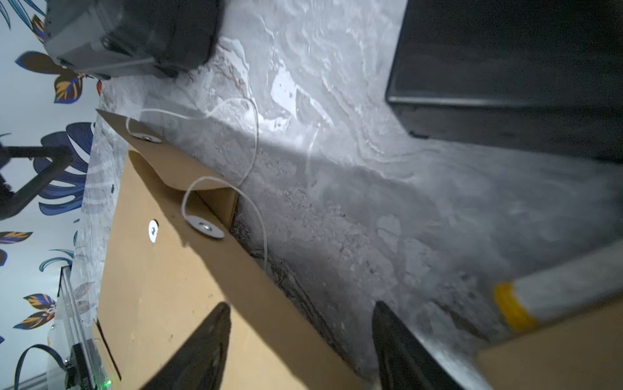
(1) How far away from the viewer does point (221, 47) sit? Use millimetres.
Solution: about 197 mm
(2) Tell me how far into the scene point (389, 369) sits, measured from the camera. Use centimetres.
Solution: about 8.0 cm
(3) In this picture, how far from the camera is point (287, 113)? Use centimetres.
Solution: about 14.9 cm
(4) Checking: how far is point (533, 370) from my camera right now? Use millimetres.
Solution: about 68 mm
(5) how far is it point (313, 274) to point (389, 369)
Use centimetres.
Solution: about 5.9 cm
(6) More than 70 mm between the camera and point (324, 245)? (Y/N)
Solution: Y
